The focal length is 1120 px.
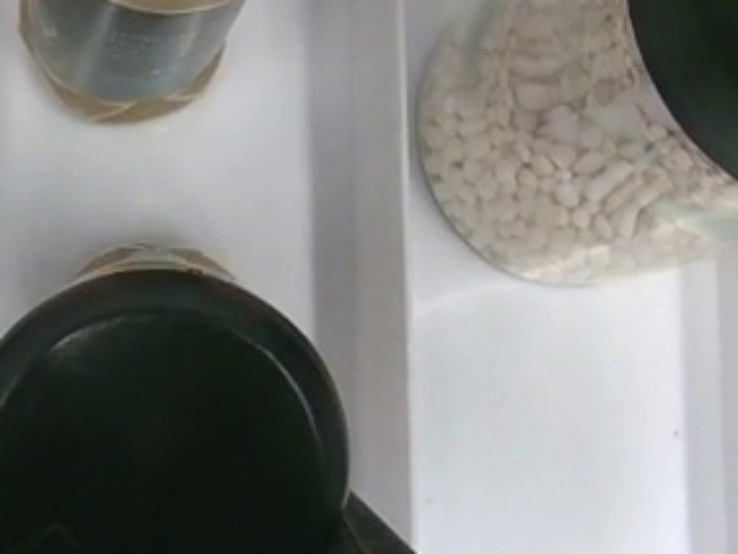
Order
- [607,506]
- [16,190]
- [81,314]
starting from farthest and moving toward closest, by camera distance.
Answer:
[607,506], [16,190], [81,314]

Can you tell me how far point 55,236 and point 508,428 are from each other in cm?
10.0

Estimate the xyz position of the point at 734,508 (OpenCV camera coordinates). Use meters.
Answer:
(0.074, 0.048, 0.244)

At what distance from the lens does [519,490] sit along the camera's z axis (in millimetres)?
236

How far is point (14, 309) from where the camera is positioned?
0.210 metres

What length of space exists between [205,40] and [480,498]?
110mm

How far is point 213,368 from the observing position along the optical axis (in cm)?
11.7

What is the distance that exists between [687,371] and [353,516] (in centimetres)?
14.3

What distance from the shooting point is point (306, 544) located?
0.120 metres

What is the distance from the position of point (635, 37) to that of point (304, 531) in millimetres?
78

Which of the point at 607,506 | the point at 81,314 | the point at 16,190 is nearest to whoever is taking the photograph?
the point at 81,314

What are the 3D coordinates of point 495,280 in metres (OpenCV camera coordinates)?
(0.025, 0.001, 0.239)

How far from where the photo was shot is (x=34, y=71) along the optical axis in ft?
0.709

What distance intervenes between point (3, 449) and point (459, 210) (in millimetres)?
132

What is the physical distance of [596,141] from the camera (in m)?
0.175

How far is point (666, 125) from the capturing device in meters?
0.156

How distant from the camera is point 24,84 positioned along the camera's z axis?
8.48 inches

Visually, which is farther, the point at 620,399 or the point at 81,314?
the point at 620,399

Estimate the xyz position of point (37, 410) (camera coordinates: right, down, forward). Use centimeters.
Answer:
(-3.5, 1.4, 11.3)

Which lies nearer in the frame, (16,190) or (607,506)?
(16,190)

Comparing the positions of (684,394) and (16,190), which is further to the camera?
(684,394)

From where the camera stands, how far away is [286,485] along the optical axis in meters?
0.119

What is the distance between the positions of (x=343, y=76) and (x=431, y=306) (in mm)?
50
